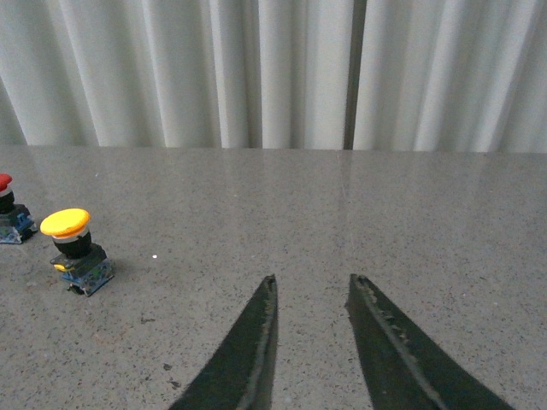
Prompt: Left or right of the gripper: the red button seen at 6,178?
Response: left

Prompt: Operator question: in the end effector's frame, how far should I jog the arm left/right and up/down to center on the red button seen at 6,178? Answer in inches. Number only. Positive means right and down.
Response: -12.1, 3.5

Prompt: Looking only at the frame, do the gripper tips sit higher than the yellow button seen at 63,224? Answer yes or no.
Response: No

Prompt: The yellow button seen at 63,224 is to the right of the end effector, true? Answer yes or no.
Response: No

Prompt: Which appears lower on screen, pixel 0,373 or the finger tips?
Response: Pixel 0,373

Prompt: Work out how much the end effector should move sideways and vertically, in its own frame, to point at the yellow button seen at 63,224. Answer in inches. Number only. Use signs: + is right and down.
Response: -7.5, 3.5

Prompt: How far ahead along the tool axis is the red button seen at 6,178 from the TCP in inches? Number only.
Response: 10.4

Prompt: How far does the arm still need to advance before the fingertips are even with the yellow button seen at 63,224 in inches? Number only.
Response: 6.7

